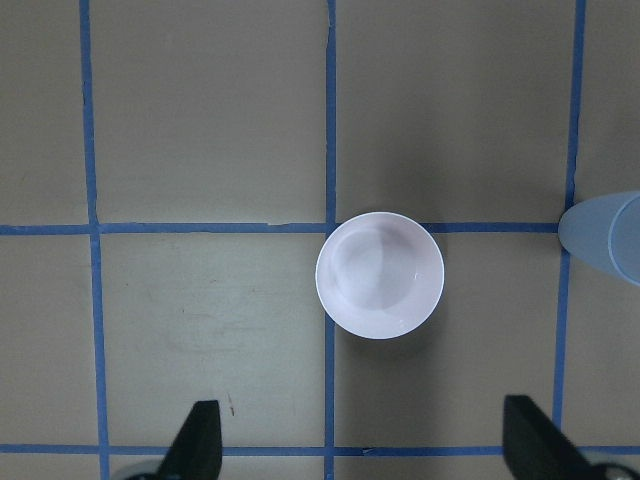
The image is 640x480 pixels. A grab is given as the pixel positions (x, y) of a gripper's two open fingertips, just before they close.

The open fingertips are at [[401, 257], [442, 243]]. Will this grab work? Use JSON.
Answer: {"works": true}

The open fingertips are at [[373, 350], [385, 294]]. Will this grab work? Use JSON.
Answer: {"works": true}

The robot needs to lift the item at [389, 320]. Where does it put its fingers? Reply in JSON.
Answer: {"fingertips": [[397, 262], [449, 252]]}

